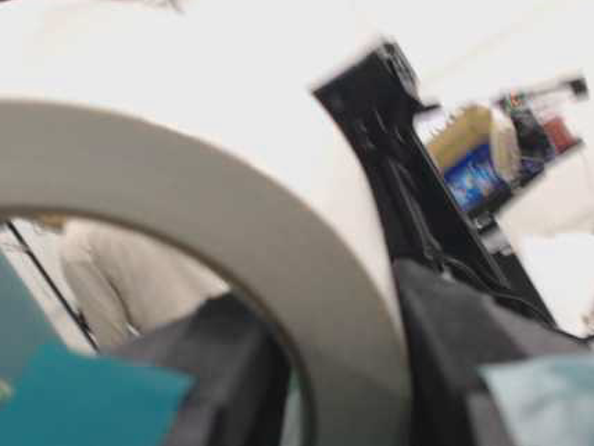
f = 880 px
Which sits further from the lens, the surface at (454, 24) or the surface at (276, 289)?
The surface at (454, 24) is further away.
Which sits further from the lens, the surface at (269, 10) or the surface at (0, 191)?
The surface at (269, 10) is further away.
Which sits further from the lens, the surface at (529, 67) or the surface at (243, 261)?
The surface at (529, 67) is further away.
Estimate the distance between the camera and the surface at (361, 368). Measure in mm. A rough figure will do.
That's 117 mm.
Based on this photo, what's the distance between the surface at (361, 368) and the surface at (454, 24) (mm)? A rough figure will do.
Close to 2030 mm.
